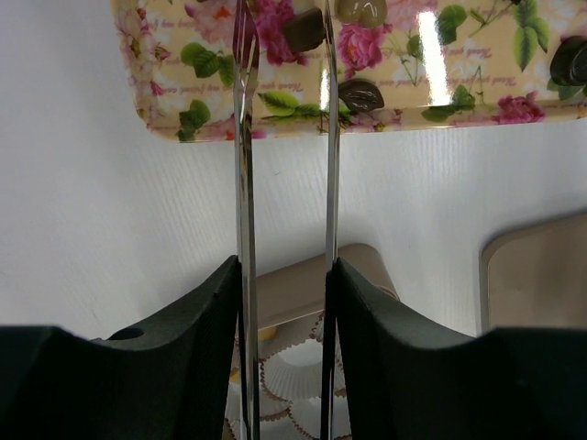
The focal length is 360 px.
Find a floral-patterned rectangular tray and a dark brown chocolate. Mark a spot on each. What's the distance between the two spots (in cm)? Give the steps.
Floral-patterned rectangular tray: pixel (451, 63), depth ≈ 21.9 cm
Dark brown chocolate: pixel (304, 34), depth ≈ 20.9 cm
Gap in the image plane ≈ 9.1 cm
Depth gap = 21.9 - 20.9 = 1.0 cm
Distance = √(gap in the image plane² + depth gap²) = √(9.1² + 1.0²) = 9.2 cm
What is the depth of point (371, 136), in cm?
24.2
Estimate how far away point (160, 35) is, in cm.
20.9
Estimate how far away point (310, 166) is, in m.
0.25
